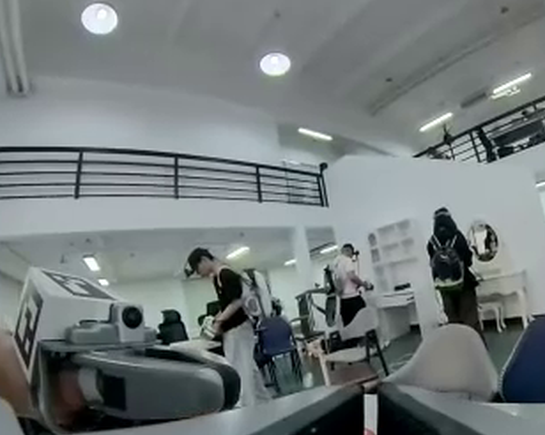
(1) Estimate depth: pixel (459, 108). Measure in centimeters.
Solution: Estimated at 657.5 cm.
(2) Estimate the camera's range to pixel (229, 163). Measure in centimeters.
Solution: I'd estimate 518.6 cm.
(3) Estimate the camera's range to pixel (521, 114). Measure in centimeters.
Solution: I'd say 384.1 cm.
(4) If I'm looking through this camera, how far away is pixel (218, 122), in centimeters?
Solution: It's about 556.8 cm away.
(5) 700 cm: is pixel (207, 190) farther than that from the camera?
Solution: no
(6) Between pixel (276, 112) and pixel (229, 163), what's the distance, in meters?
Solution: Roughly 1.954 m.
